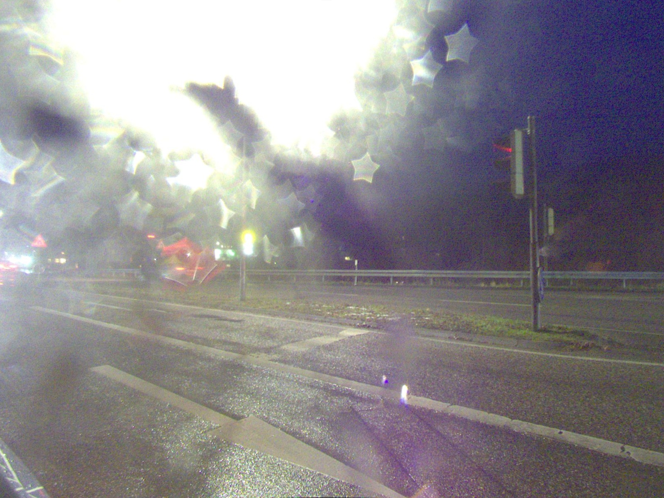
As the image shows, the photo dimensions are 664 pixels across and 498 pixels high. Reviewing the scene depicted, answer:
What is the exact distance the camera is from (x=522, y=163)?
719cm

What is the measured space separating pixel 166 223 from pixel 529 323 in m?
29.8

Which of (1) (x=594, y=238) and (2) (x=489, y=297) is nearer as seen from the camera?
(2) (x=489, y=297)

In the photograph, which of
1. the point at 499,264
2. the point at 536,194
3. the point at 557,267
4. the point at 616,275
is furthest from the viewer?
the point at 499,264

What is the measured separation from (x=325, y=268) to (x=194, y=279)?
812 cm

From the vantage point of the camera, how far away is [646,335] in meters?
6.95

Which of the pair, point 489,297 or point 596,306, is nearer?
point 596,306

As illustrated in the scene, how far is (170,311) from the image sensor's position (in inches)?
445

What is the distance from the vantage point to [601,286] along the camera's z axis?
18.0 meters

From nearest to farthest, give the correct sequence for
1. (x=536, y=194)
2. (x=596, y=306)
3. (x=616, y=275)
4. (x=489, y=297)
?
(x=536, y=194) < (x=596, y=306) < (x=489, y=297) < (x=616, y=275)

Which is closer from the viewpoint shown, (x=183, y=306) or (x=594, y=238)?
(x=183, y=306)

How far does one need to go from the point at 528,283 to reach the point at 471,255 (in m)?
5.34

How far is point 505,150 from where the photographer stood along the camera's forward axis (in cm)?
747

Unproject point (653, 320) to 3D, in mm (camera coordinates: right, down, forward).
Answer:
(6600, 1433, 8567)

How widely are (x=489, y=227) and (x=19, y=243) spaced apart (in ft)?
91.2

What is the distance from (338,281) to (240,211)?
437 inches

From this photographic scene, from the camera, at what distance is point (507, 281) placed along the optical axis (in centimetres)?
2072

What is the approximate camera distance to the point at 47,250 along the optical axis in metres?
26.0

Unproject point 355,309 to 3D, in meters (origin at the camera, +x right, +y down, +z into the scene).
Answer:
(0.55, 1.42, 9.94)

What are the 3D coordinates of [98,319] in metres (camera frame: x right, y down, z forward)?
(-5.53, 1.63, 9.76)

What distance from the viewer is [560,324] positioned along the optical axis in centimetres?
818

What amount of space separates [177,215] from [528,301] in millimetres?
27387

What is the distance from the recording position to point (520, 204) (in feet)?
23.7
